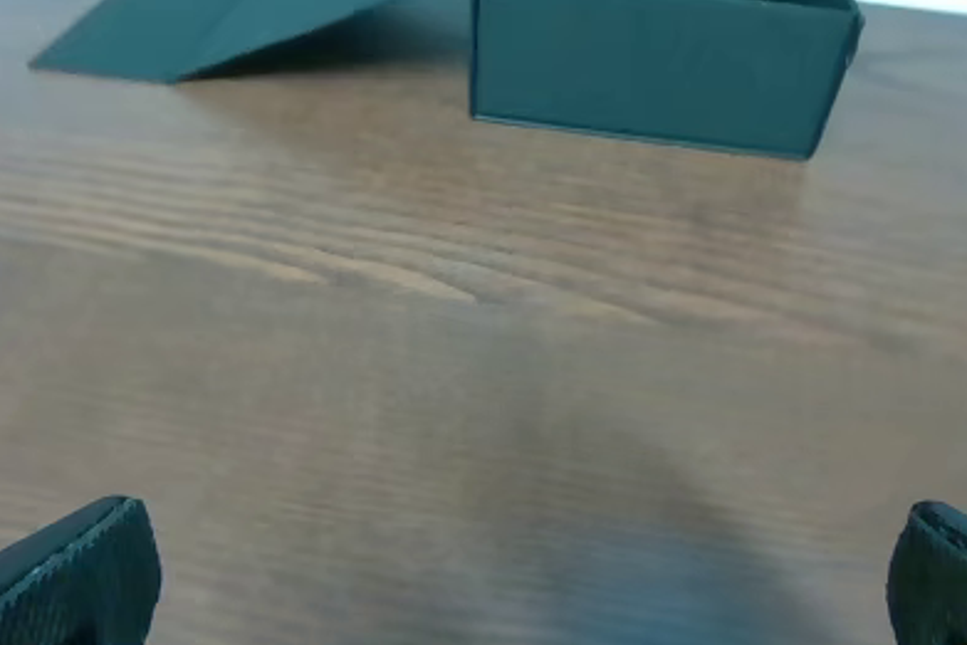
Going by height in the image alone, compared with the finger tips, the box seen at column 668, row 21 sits higher.
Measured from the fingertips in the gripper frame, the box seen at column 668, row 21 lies 2.8 inches to the right, 0.3 inches up and 12.5 inches forward.
